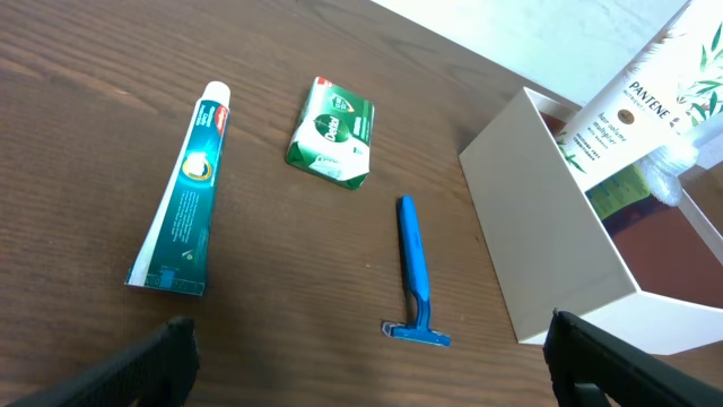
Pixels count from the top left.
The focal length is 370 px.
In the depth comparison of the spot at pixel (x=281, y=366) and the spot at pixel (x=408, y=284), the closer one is the spot at pixel (x=281, y=366).
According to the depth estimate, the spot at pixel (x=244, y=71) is 30.3 centimeters from the camera.
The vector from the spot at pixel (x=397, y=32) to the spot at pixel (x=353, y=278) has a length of 38.8 centimeters.
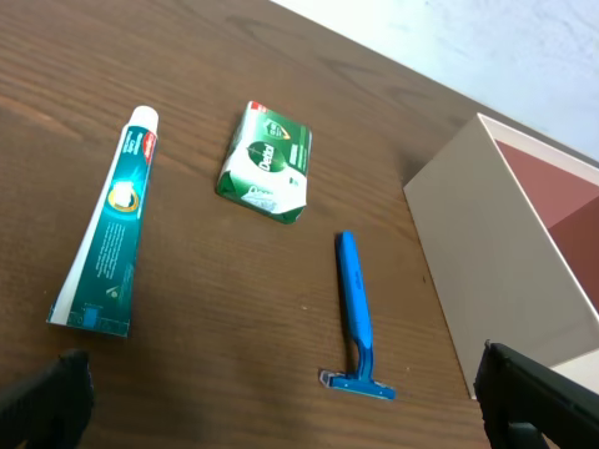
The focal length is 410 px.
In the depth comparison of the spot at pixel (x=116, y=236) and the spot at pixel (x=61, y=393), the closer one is the spot at pixel (x=61, y=393).
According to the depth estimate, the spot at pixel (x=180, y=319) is 20.3 centimeters from the camera.
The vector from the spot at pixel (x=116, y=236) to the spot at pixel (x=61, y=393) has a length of 12.8 centimeters.
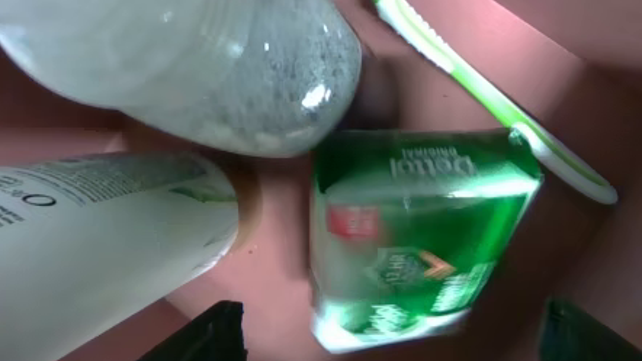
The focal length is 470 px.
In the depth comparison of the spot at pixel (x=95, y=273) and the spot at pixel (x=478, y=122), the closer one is the spot at pixel (x=95, y=273).
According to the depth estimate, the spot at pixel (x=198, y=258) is 15.3 centimeters from the camera.
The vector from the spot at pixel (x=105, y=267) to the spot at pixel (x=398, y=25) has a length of 12.9 centimeters.
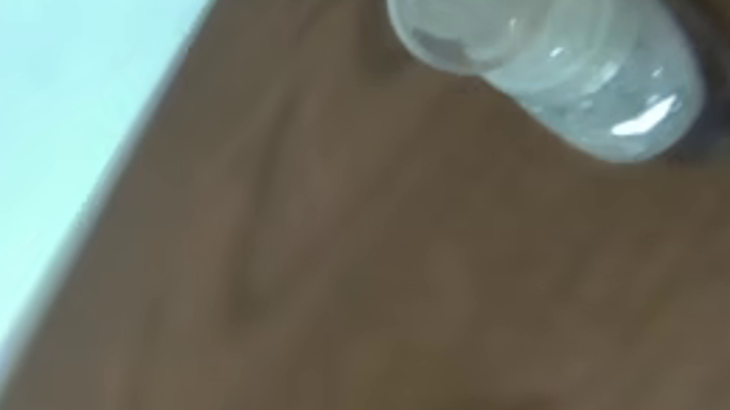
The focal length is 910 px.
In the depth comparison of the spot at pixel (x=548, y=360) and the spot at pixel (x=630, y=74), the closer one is the spot at pixel (x=630, y=74).
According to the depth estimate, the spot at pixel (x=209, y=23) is 43.4 centimeters from the camera.
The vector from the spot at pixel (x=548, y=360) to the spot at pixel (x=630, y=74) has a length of 15.6 centimeters.
